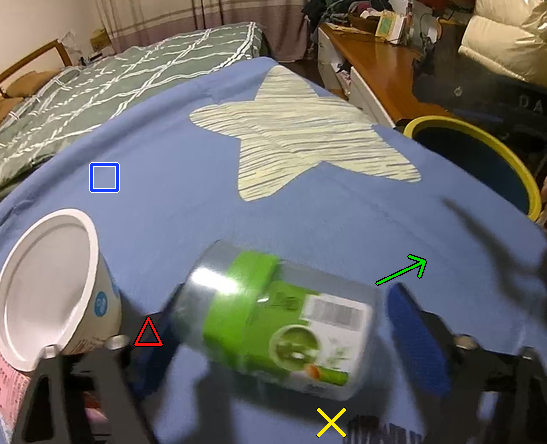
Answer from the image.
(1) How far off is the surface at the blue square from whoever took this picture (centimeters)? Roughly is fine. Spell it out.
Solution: twenty-one centimetres
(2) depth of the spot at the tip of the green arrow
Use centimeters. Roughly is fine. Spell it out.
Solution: fourteen centimetres
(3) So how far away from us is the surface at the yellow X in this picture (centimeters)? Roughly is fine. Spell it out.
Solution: nine centimetres
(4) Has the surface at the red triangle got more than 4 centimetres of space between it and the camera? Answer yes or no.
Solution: yes
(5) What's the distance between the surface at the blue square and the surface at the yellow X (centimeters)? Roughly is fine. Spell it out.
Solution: twenty-six centimetres
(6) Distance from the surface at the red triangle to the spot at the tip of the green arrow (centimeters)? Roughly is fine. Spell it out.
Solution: fifteen centimetres
